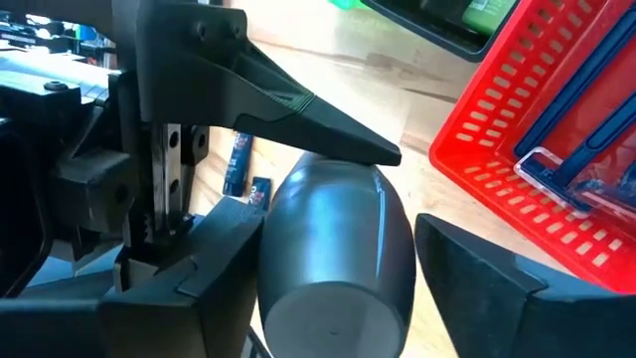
fingertip-to-grey oblong tube located at 336,262 lateral offset ... 0.6 cm to the left
